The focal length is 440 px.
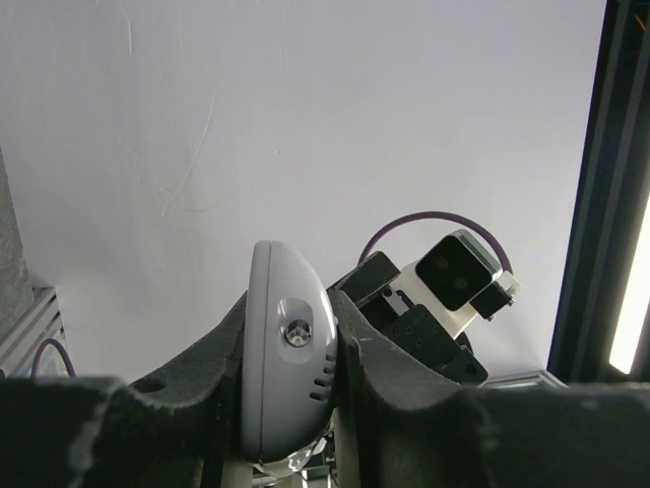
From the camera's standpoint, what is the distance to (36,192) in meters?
0.620

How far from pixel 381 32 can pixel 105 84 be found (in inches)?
16.34

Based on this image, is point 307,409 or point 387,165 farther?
point 387,165

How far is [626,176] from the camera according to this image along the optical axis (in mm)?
1970

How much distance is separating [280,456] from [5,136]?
69.2 cm

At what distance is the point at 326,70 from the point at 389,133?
0.143 meters

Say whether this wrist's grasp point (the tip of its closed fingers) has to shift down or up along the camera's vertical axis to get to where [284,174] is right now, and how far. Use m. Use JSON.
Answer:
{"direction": "up", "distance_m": 0.132}

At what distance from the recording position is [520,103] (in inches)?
29.77

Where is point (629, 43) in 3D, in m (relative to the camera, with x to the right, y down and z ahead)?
(1.315, -0.871, 1.953)

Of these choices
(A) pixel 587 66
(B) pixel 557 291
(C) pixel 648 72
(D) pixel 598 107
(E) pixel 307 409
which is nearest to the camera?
(E) pixel 307 409

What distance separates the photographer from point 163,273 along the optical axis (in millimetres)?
705

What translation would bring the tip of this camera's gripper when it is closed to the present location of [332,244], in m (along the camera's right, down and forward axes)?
(0.022, -0.019, 0.610)

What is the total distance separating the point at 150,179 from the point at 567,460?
695 millimetres

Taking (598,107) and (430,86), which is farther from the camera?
(598,107)

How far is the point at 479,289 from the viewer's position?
0.959ft

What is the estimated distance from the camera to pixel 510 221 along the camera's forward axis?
0.824 m

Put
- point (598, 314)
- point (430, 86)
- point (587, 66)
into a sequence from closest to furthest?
point (430, 86) < point (587, 66) < point (598, 314)

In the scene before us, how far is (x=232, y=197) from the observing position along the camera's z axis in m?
0.694

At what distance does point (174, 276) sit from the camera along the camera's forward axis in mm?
711

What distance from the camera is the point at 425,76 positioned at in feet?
2.315

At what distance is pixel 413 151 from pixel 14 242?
1.997 ft

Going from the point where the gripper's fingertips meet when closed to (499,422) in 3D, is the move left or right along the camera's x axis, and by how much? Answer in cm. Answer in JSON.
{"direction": "right", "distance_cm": 2.4}

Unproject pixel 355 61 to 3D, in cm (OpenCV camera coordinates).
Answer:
(4.6, -28.0, 67.4)

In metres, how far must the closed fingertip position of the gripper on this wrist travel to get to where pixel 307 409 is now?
0.063

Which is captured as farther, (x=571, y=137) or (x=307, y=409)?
(x=571, y=137)

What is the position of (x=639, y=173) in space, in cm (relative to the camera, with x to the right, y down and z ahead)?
(136.8, -30.9, 196.8)

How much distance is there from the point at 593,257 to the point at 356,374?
8.275 feet
